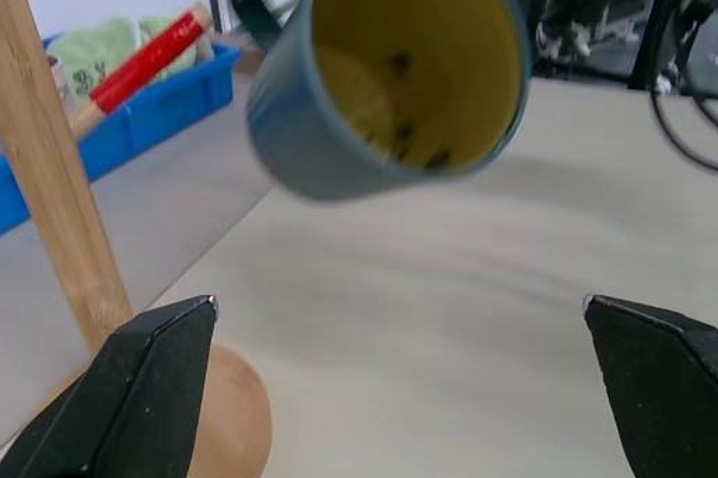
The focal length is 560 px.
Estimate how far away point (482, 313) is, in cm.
35.8
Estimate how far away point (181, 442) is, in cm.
8.4
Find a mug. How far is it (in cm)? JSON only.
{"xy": [389, 85], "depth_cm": 20.2}
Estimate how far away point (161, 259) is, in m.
0.418
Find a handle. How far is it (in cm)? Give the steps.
Pixel: (156, 55)
Edges: (72, 126), (208, 10)
Size in pixels = √((208 - 72)² + (126 - 10)²) = 179 px
Physical size ≈ 6.1 cm
Depth = focal length · physical size / size in pixels = 560 · 6.1 / 179 = 19.1 cm
